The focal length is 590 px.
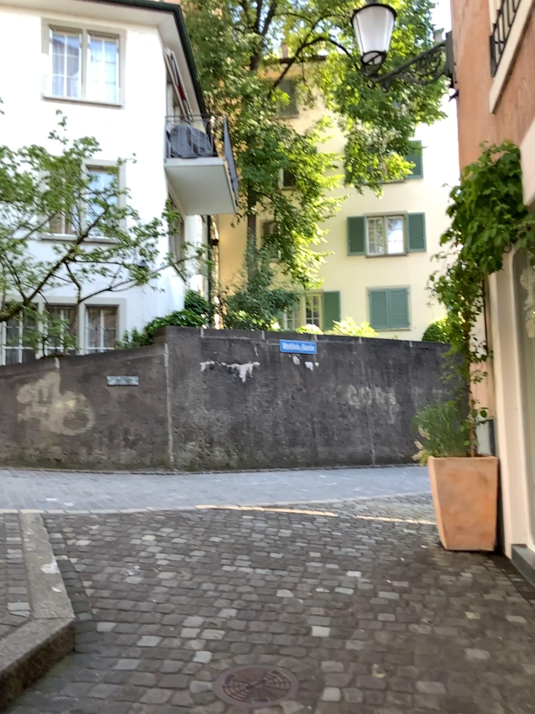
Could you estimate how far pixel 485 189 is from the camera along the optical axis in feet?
10.7

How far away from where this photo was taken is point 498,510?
13.2 ft

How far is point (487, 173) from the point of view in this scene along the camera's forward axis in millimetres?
3236

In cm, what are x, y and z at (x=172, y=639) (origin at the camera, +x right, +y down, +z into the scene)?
(-40, 119, 248)

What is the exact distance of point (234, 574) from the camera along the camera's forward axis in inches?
127

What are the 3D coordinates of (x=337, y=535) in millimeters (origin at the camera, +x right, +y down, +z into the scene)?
(476, 1252, 4113)

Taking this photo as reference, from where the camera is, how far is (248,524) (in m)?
4.32

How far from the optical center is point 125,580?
10.3ft

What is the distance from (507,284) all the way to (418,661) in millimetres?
2389

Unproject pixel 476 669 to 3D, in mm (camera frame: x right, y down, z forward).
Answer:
(768, 1161, 2191)

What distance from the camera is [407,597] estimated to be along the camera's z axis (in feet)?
9.66

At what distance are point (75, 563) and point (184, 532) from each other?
2.71ft

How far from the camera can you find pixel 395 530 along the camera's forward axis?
439 centimetres

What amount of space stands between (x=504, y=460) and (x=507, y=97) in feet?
7.17

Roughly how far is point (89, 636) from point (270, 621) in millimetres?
779

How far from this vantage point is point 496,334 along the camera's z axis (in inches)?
155

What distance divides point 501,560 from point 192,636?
217 centimetres
